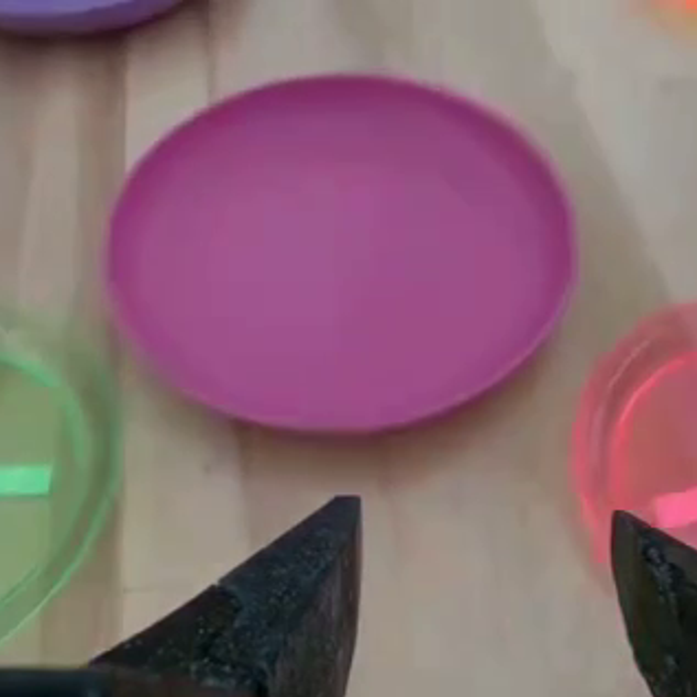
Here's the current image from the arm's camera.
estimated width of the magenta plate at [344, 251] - 19.0 centimeters
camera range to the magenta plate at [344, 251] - 31.0 centimeters
